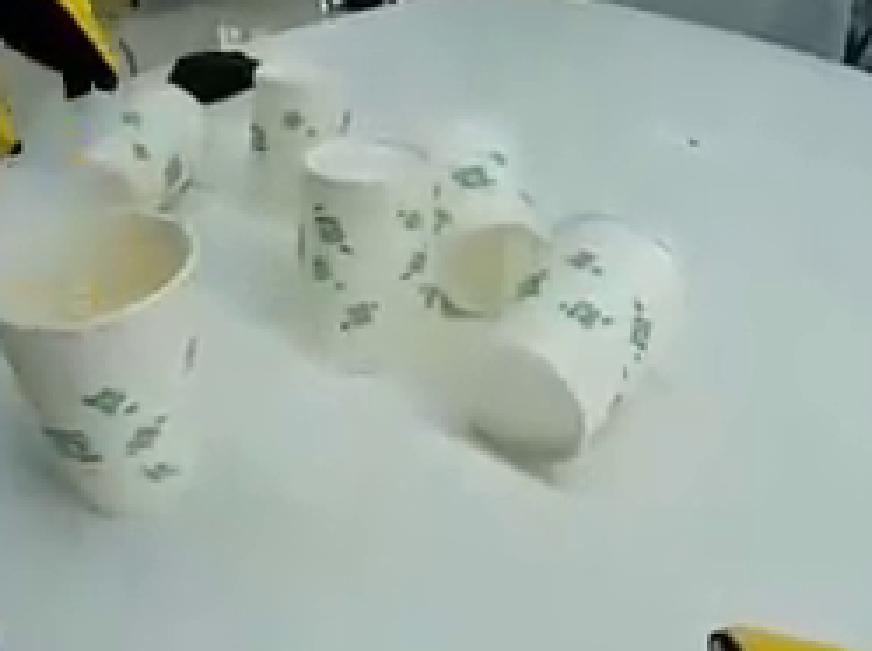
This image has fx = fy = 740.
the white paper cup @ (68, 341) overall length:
0.096 meters
